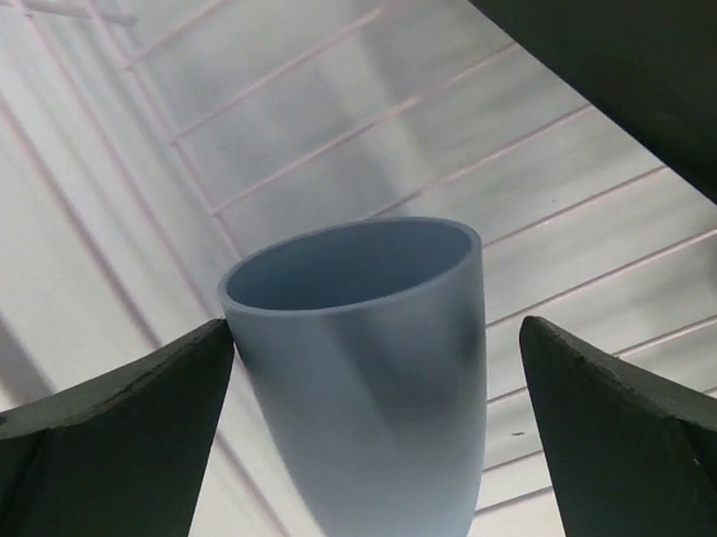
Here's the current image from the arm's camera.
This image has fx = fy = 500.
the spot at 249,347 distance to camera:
12.8 centimetres
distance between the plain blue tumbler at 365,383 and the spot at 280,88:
12.7 centimetres
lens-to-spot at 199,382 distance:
12.5 centimetres
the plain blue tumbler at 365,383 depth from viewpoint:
11.6 centimetres
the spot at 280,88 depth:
19.3 centimetres
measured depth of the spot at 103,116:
20.8 centimetres
